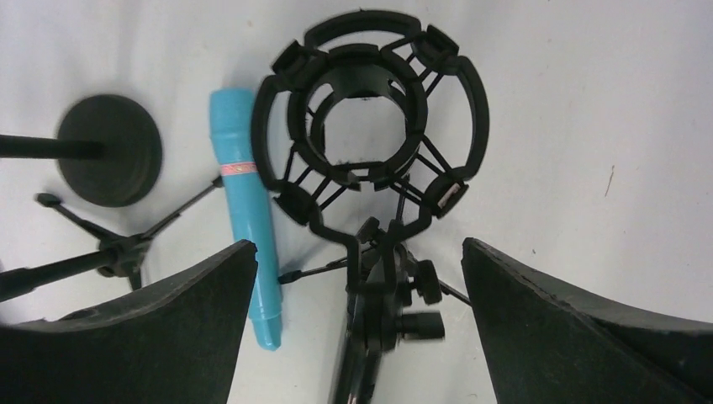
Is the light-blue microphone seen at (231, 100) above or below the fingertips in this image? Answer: above
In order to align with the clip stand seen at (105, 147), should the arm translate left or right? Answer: left
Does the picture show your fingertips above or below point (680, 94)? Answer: below
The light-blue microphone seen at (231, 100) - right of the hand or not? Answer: no
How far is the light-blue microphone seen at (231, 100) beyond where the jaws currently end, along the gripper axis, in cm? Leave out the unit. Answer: 16.8
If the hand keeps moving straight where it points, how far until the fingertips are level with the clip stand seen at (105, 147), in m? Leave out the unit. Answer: 0.175
